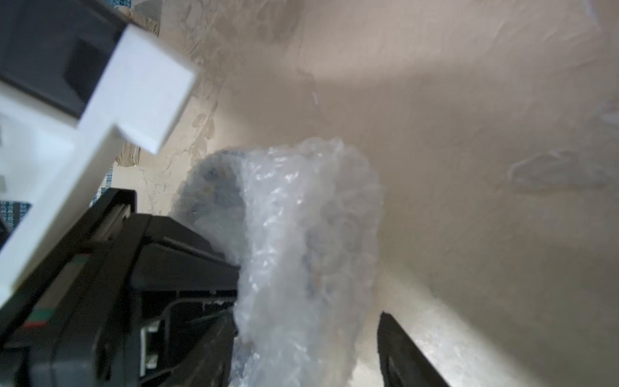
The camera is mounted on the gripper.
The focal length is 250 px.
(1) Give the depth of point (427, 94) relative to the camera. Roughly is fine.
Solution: Its depth is about 12 cm.
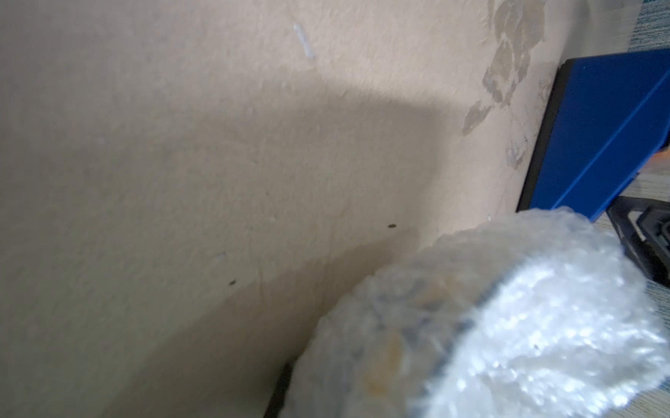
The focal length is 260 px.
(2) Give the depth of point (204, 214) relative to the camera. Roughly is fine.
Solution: Its depth is about 6 cm.
